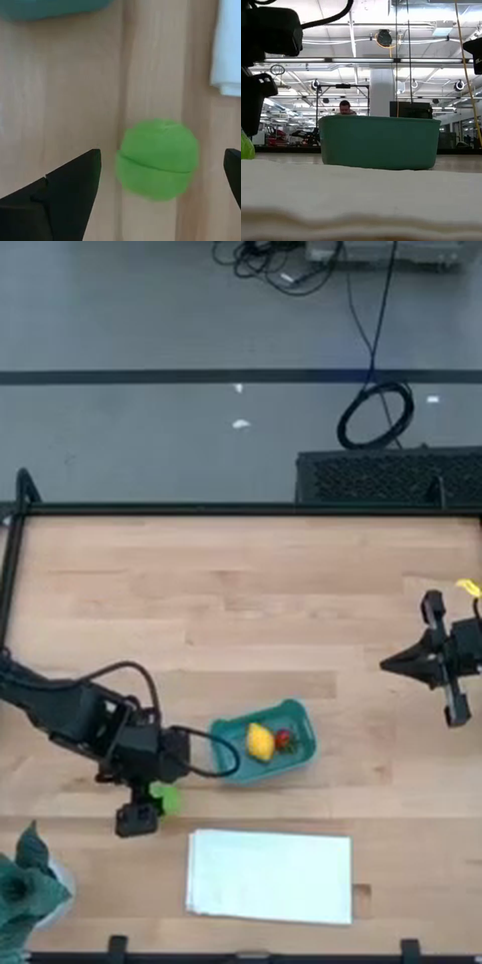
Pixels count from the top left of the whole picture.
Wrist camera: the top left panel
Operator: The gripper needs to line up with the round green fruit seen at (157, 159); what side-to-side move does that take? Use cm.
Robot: Roughly 0.3cm to the left for the round green fruit seen at (157, 159).
